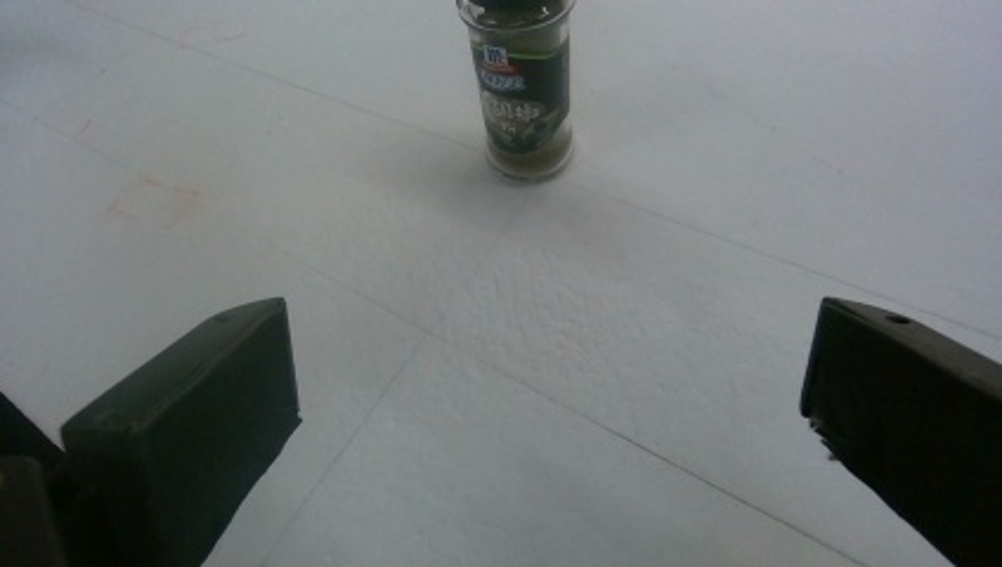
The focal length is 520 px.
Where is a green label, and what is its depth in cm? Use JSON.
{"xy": [523, 79], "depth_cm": 18.9}
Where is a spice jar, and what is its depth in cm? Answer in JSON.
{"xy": [521, 41], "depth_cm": 17.6}
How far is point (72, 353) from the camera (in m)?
0.217
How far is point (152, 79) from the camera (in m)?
0.319
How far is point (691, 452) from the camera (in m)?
0.168
